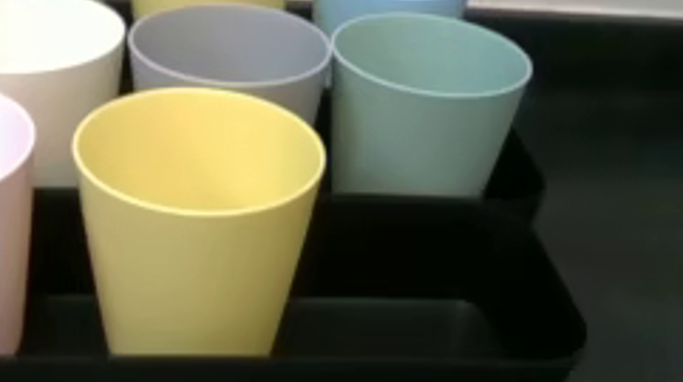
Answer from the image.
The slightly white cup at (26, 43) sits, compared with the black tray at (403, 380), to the left in the photo.
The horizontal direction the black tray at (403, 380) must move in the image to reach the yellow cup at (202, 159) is left.
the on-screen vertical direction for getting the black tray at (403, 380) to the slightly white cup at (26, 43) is up
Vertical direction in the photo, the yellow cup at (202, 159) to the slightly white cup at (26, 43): up.
